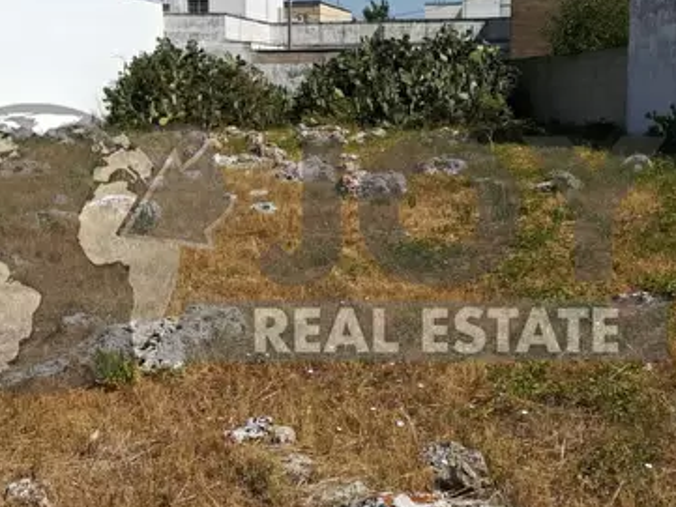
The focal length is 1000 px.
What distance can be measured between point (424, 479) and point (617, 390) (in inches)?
57.3

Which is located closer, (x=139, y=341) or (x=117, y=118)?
(x=139, y=341)

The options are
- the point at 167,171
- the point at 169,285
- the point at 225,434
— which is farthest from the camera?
the point at 167,171

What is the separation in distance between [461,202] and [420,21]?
22471 mm

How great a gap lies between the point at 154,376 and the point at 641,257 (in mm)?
4294

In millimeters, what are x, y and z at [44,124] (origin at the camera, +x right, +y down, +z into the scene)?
(-6538, -2861, 21791)

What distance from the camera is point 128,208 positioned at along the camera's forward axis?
9775mm

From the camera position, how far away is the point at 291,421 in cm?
479

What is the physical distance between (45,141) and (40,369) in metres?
11.3

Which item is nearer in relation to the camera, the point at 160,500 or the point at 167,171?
the point at 160,500

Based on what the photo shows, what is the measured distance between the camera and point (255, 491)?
4.03 m

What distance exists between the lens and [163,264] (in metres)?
8.14

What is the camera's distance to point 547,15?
30.4m

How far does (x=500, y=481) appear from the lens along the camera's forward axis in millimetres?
4150

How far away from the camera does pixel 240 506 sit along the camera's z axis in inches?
152

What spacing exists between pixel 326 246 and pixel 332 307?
1.92 m

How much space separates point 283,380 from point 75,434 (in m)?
1.25

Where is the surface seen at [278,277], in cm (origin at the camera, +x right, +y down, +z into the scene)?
(-46, 18, 748)

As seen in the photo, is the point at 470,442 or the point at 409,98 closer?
the point at 470,442

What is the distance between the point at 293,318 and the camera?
652 centimetres

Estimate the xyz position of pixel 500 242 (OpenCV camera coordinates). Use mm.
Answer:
(1365, -95, 8687)

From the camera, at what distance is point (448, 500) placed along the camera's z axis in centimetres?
393

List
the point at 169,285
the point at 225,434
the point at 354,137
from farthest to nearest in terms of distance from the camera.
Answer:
the point at 354,137 > the point at 169,285 > the point at 225,434
